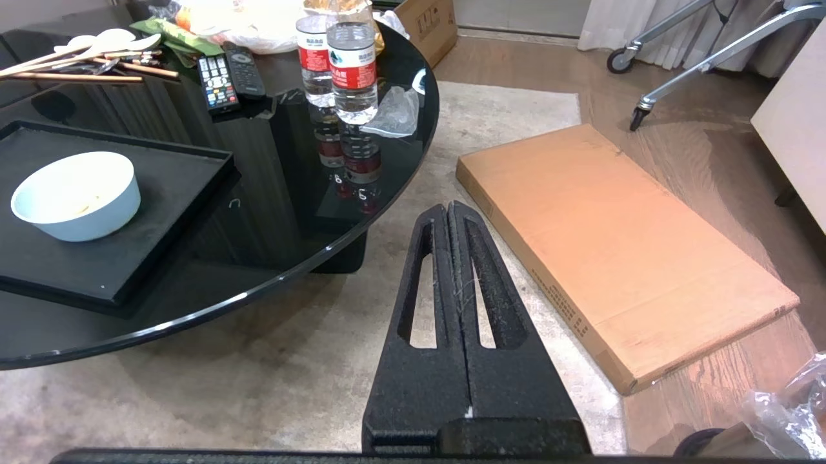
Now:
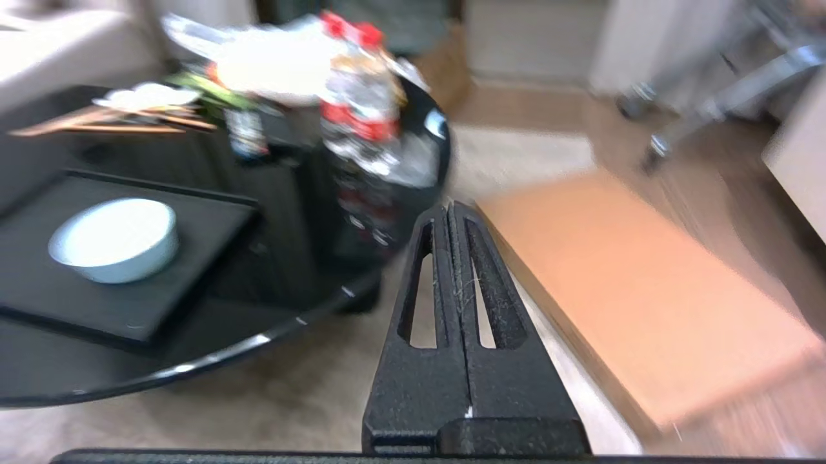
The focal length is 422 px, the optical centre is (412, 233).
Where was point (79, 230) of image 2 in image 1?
[37, 185]
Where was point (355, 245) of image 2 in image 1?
[337, 203]
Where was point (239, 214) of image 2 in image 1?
[211, 169]
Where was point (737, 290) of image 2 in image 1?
[716, 246]
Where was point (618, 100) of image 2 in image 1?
[606, 54]
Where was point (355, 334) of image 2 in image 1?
[339, 293]
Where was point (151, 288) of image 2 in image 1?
[119, 246]
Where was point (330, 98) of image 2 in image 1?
[305, 42]
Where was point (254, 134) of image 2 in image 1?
[223, 83]
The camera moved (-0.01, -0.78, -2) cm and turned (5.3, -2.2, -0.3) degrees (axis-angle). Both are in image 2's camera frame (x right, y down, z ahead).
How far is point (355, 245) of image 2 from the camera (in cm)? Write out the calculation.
Match in image 1: (337, 203)
Lens distortion: small
With the camera's turn undone = (337, 203) rotated by (-5.3, 2.2, 0.3) degrees = (354, 242)
Shift in y = 242 − 245 = -3 px, too small to triangulate
Depth by eye ≈ 55.0 cm
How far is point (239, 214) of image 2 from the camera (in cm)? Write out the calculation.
Match in image 1: (211, 169)
Lens distortion: small
With the camera's turn undone = (211, 169) rotated by (-5.3, 2.2, 0.3) degrees = (233, 208)
Shift in x = 233 − 239 = -6 px, too small to triangulate
Depth by eye ≈ 58.9 cm
